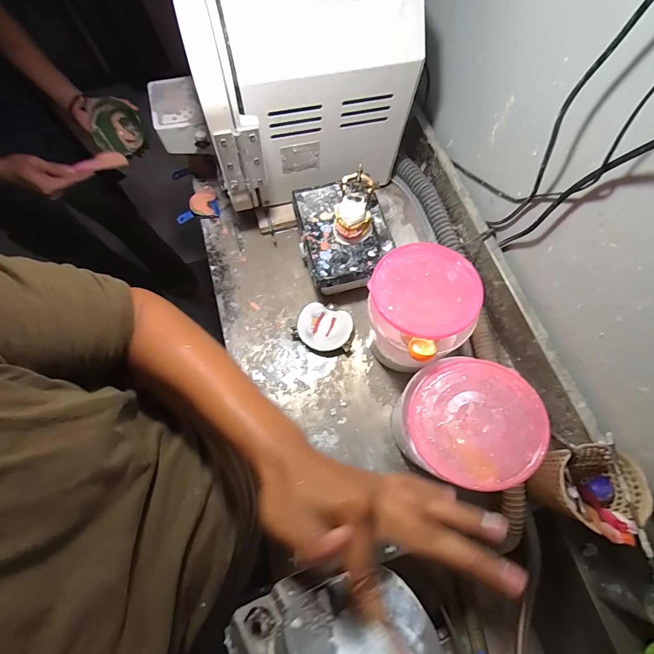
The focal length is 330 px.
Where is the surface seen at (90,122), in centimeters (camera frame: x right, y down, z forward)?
(-52.2, -45.1, 73.0)

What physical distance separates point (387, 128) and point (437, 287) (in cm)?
31.9

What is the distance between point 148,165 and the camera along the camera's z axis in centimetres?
123.2

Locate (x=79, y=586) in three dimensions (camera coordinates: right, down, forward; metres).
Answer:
(-0.160, 0.168, 0.215)

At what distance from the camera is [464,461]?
1.318 ft

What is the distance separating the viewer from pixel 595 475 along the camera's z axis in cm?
46.9

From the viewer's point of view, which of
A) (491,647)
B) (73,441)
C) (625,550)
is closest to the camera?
(73,441)

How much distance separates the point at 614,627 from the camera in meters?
0.48

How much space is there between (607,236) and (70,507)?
583 millimetres

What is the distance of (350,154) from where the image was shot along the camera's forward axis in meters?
0.64

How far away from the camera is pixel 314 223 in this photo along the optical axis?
0.62m

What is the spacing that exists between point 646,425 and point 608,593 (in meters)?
0.25

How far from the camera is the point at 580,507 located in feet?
1.38

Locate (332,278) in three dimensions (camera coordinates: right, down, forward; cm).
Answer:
(1.0, -8.5, 58.5)

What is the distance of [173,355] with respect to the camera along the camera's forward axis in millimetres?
327

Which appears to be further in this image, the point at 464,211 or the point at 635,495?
the point at 464,211

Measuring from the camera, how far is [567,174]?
16.72 inches

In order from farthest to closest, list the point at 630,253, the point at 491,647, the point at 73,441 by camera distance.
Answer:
the point at 491,647
the point at 630,253
the point at 73,441

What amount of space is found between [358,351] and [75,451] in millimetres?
464

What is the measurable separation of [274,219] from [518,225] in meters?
0.46

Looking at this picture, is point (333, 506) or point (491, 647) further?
point (491, 647)

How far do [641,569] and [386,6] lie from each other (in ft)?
2.77
